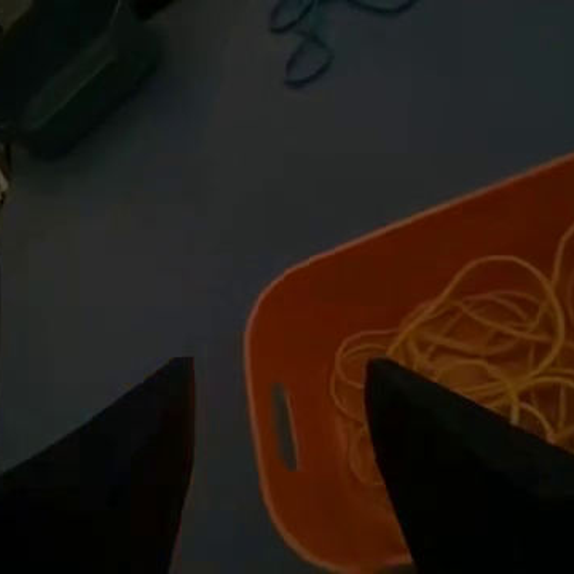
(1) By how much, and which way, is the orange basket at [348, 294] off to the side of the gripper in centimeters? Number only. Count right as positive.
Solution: 3.3
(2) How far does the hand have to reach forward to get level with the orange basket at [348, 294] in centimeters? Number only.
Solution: 9.4
